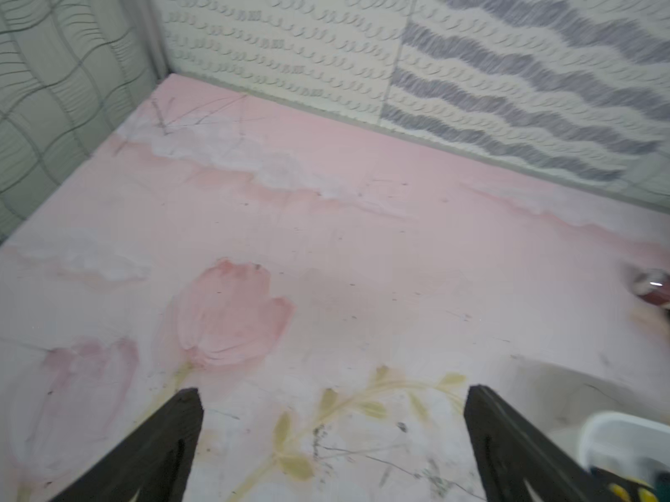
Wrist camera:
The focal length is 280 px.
depth reading for point (499,193) (inches)	16.6
lens-to-point (657,314) distance (inches)	13.7
3D dist point (489,347) to point (657,314) (inches)	9.4
point (489,347) distance to camera (inches)	11.8
point (450,316) z-depth (inches)	12.3
camera depth of point (232,255) (inches)	12.3
